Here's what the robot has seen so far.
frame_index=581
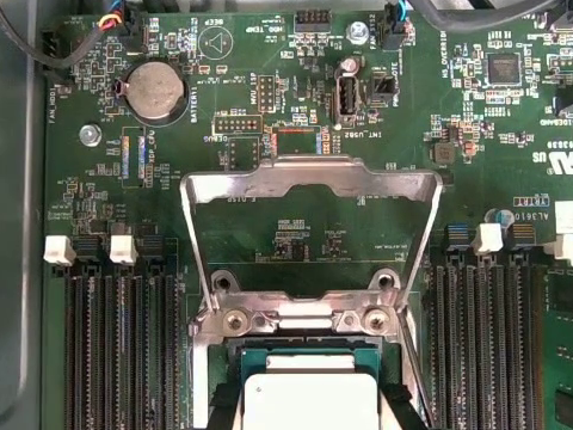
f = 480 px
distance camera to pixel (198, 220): 16.4 cm
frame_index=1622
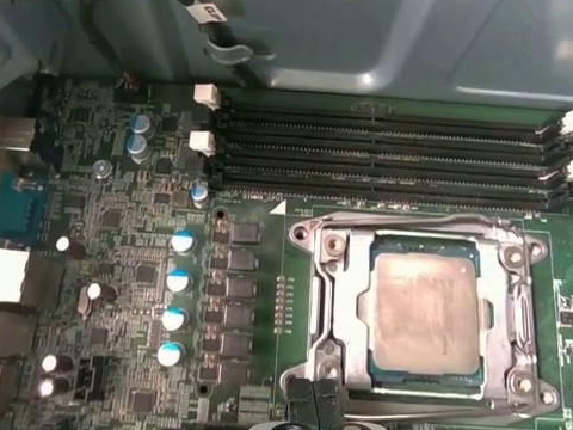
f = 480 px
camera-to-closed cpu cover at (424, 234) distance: 18.3 cm
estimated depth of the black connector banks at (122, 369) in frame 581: 15.8 cm
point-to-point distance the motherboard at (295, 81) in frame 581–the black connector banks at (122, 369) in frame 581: 11.5 cm
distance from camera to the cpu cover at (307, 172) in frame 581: 15.8 cm
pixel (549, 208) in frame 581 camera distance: 16.5 cm
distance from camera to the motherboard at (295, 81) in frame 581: 16.7 cm
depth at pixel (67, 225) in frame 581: 16.3 cm
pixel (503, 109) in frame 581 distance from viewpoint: 16.7 cm
